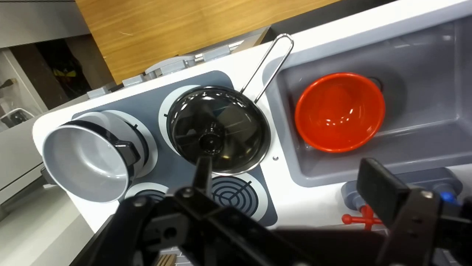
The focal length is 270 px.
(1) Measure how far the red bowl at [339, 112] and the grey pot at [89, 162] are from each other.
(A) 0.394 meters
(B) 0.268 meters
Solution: A
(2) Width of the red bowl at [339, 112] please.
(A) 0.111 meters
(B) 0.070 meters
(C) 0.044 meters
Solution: A
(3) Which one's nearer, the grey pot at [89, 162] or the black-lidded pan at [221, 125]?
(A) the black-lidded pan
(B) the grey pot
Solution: A
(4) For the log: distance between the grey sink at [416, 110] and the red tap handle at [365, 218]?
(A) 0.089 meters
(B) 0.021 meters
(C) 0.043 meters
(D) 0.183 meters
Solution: D
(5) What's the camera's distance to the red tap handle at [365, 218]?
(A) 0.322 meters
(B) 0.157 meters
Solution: A
